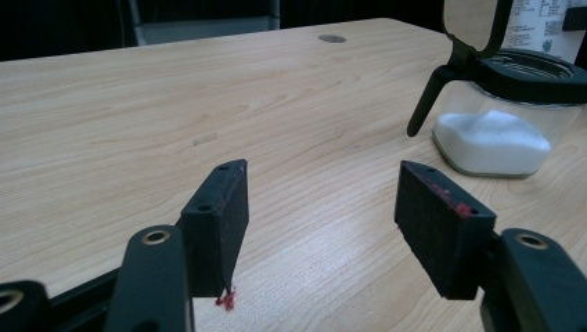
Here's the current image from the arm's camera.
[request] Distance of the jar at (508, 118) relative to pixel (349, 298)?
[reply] 0.171 m
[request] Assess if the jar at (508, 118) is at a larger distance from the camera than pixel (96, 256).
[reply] Yes
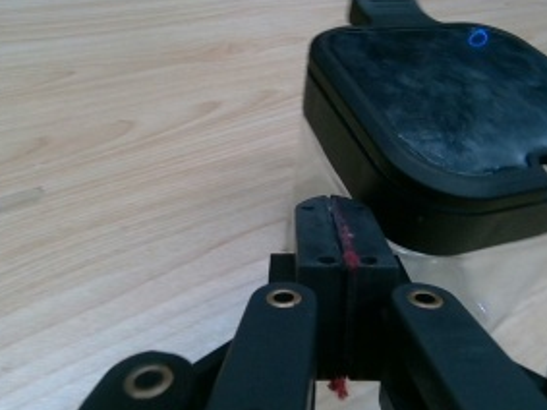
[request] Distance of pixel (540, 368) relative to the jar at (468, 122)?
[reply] 0.105 m
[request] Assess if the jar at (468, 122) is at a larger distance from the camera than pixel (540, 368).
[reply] No
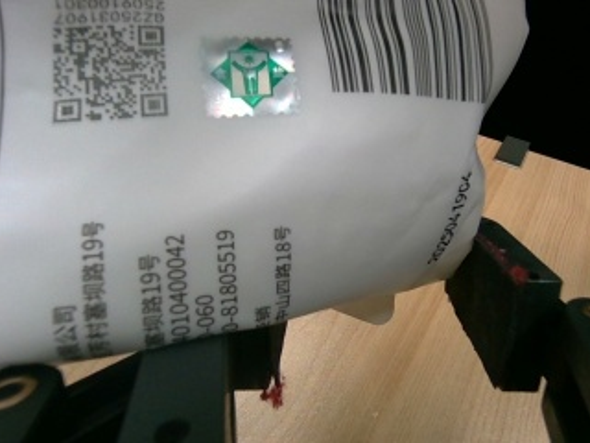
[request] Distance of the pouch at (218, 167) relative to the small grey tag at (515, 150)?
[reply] 0.329 m
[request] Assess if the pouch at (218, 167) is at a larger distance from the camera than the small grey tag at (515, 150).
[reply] No
